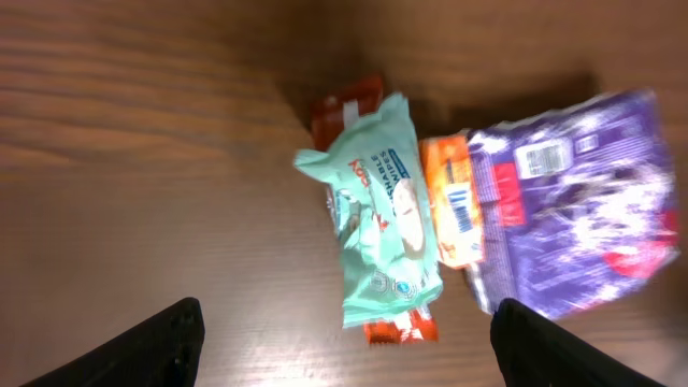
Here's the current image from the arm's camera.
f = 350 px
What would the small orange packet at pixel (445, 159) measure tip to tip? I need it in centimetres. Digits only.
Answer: 7.2
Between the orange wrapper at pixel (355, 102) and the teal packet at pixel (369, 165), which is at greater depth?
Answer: orange wrapper
